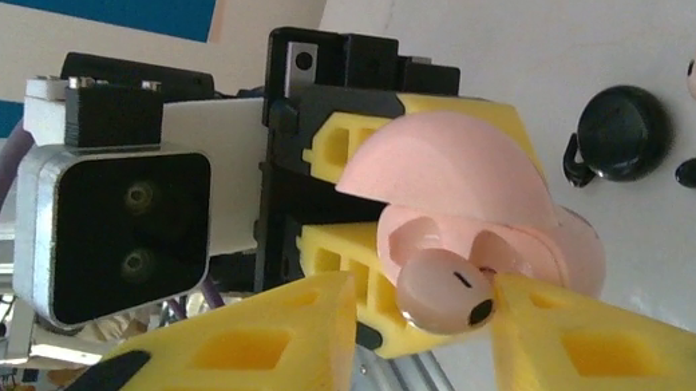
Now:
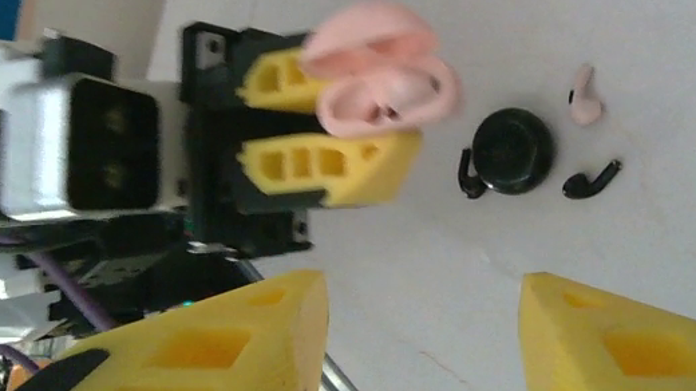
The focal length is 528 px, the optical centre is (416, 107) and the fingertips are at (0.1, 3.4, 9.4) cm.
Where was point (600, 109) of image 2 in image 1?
out of view
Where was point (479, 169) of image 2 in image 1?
[585, 154]
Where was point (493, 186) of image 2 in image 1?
[601, 173]
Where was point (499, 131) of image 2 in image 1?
[607, 111]
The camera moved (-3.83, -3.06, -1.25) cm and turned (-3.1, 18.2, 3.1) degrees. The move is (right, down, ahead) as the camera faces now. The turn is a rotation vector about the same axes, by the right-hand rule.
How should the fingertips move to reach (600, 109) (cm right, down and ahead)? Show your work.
Match in image 1: out of view, so can't triangulate
Depth ~ 27.4 cm
Right of the camera = (x - centre x) * depth / focal length = (600 - 416) * 27.4 / 528 = 9.5 cm
Down from the camera = (y - centre y) * depth / focal length = (109 - 107) * 27.4 / 528 = 0.1 cm
From the fingertips = (right, down, depth) - fingertips = (9.5, 0.1, 27.4) - (0.1, 3.4, 9.4) = (9.4, -3.3, 18.0) cm
Between the fingers? no
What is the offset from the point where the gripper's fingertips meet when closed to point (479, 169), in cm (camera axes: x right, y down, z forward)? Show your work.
Match in image 1: (585, 154)
Lens distortion: small
Corrected for the turn = (585, 154) rotated by (3.1, -18.2, -3.1) degrees = (413, 119)
Parallax in x = 413 - 479 = -66 px
Pixels from centre = 413 - 416 = -3 px
Depth = (focal length * move right - pixels from centre * move ahead) / parallax = (528 * (-3.83) - (-3) * (-1.25)) / (-66) = (-2022.24 - 3.75) / (-66) = -2025.99 / (-66) = 30.7 cm
Right of the camera = (x - centre x) * depth / focal length = (479 - 416) * 30.7 / 528 = 3.7 cm
Down from the camera = (y - centre y) * depth / focal length = (169 - 107) * 30.7 / 528 = 3.6 cm
From the fingertips = (right, down, depth) - fingertips = (3.7, 3.6, 30.7) - (0.1, 3.4, 9.4) = (3.6, 0.2, 21.3) cm
Between the fingers? no
